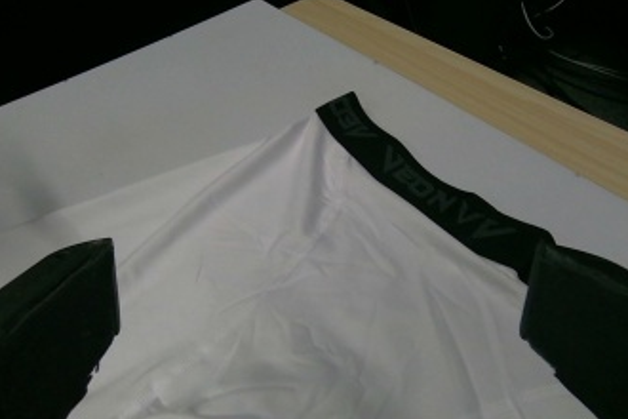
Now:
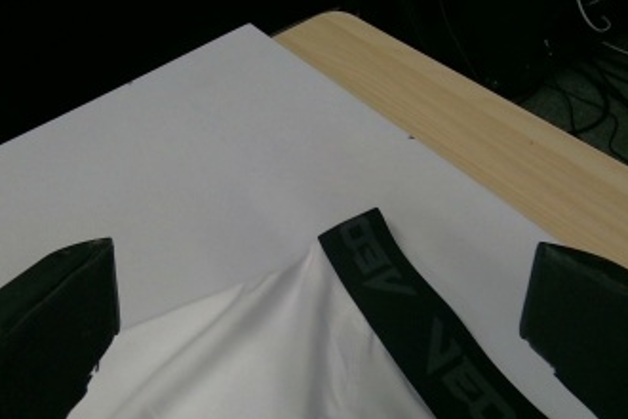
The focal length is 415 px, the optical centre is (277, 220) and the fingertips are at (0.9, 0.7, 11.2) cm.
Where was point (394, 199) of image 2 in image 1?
[364, 91]
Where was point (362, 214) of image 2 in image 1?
[343, 95]
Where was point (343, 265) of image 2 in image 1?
[331, 125]
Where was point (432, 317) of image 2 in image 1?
[387, 146]
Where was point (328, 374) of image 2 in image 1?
[324, 177]
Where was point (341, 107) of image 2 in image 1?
[328, 46]
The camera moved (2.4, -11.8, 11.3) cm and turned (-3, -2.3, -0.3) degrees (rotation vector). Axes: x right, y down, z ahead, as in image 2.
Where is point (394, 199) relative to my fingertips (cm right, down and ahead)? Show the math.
Match in image 1: (364, 91)
Lens distortion: small
With the camera's turn undone = (364, 91) rotated by (3, 2.3, 0.3) degrees = (384, 66)
Disparity in y = 66 - 199 = -133 px
Pixels from centre = 66 - 220 = -154 px
Depth = (focal length * move down - pixels from centre * move ahead) / disparity = (415 * (-11.8) - (-154) * 11.3) / (-133) = (-4897 - (-1740.2)) / (-133) = -3156.8 / (-133) = 23.7 cm
Right of the camera = (x - centre x) * depth / focal length = (394 - 277) * 23.7 / 415 = 6.7 cm
Down from the camera = (y - centre y) * depth / focal length = (199 - 220) * 23.7 / 415 = -1.2 cm
From the fingertips = (right, down, depth) - fingertips = (6.7, -1.2, 23.7) - (0.9, 0.7, 11.2) = (5.8, -1.9, 12.5) cm
Would closing now pinch that exact spot? no
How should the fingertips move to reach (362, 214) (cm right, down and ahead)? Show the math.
Match in image 1: (343, 95)
Lens distortion: small
With the camera's turn undone = (343, 95) rotated by (3, 2.3, 0.3) degrees = (362, 70)
Disparity in y = 70 - 214 = -144 px
Pixels from centre = 70 - 220 = -150 px
Depth = (focal length * move down - pixels from centre * move ahead) / disparity = (415 * (-11.8) - (-150) * 11.3) / (-144) = (-4897 - (-1695)) / (-144) = -3202 / (-144) = 22.2 cm
Right of the camera = (x - centre x) * depth / focal length = (362 - 277) * 22.2 / 415 = 4.5 cm
Down from the camera = (y - centre y) * depth / focal length = (214 - 220) * 22.2 / 415 = -0.3 cm
From the fingertips = (right, down, depth) - fingertips = (4.5, -0.3, 22.2) - (0.9, 0.7, 11.2) = (3.6, -1.0, 11.0) cm
Would closing now pinch that exact spot? no
